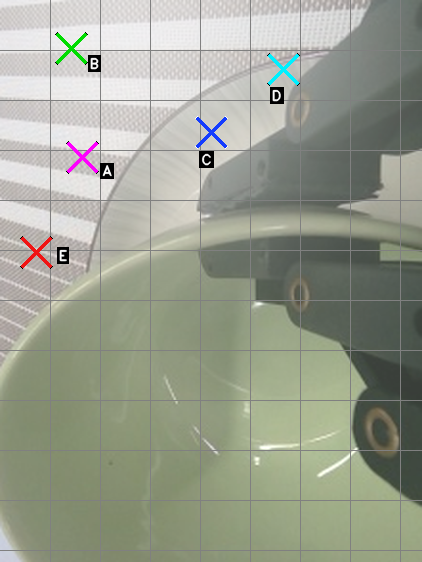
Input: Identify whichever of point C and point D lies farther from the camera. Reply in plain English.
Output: Point C is more distant.
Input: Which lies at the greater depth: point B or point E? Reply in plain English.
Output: point E
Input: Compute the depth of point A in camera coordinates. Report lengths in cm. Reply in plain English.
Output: Its depth is about 20.0 cm.
